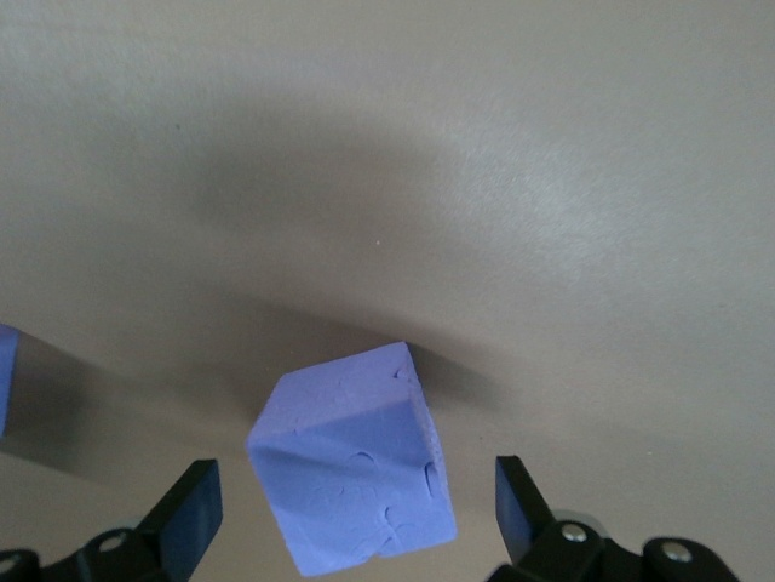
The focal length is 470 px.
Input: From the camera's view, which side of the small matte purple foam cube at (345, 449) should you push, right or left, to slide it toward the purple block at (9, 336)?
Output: Right.
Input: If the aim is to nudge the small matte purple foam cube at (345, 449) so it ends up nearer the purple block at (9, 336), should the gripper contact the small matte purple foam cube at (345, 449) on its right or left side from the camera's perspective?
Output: Right.
